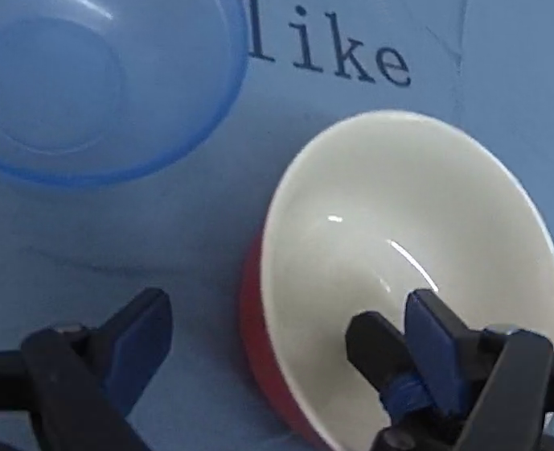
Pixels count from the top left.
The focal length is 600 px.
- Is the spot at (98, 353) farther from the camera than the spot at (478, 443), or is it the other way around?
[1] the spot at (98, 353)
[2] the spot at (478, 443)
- [1]
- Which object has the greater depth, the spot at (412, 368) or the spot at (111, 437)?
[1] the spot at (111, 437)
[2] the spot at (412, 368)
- [2]
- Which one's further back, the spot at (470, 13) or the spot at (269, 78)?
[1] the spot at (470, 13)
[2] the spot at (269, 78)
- [1]
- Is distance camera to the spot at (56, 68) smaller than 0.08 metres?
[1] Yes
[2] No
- [2]
